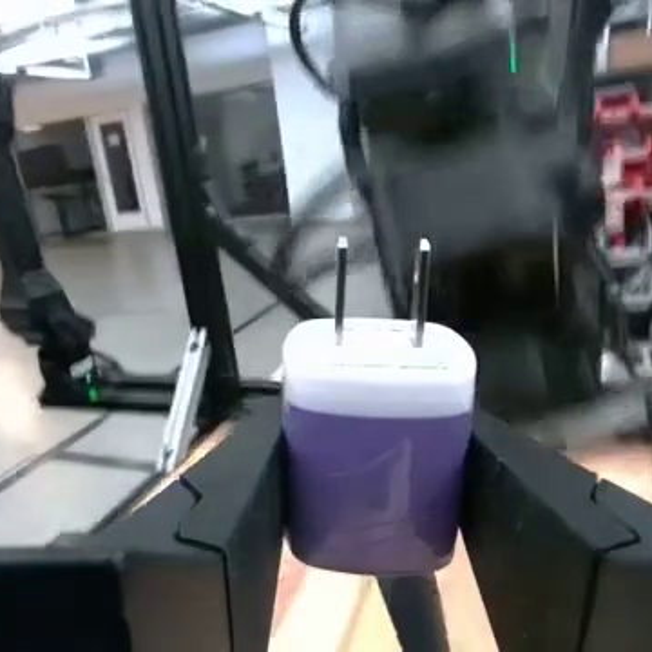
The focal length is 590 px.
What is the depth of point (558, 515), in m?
0.065
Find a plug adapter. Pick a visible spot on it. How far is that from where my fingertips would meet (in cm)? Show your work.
Where the fingertips would meet: pixel (366, 426), depth ≈ 10.9 cm
Plug adapter: pixel (377, 441), depth ≈ 8.7 cm
Ahead = object depth - fingertip depth = 8.7 - 10.9 = -2.2 cm
Right of the fingertips ≈ 0.0 cm
Down from the fingertips ≈ -0.2 cm
Straight-line distance = sqrt(ahead^2 + right^2 + down^2) = sqrt((-2.2)^2 + 0.0^2 + (-0.2)^2) = 2.2 cm
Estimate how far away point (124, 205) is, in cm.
478.9
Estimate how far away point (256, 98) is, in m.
4.976
